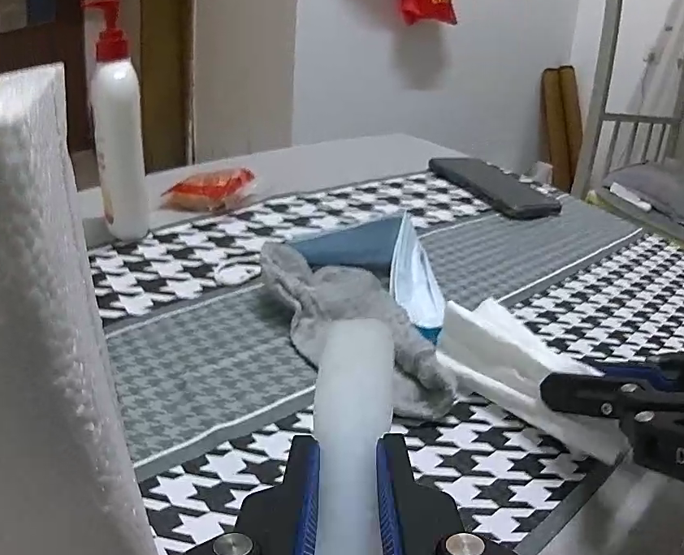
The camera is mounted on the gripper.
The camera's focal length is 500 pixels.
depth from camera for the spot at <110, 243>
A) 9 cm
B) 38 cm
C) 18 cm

B

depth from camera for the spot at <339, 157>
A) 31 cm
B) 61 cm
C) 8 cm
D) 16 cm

B

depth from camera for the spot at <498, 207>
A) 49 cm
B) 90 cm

A

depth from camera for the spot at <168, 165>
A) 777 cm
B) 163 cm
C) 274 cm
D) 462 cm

C

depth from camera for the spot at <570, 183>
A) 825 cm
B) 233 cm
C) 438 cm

B

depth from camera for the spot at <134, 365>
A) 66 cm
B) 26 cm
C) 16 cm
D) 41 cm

B

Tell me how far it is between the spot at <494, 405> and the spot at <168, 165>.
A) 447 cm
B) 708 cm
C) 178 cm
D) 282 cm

D

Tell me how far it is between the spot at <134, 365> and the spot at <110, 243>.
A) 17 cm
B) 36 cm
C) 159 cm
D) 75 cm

A

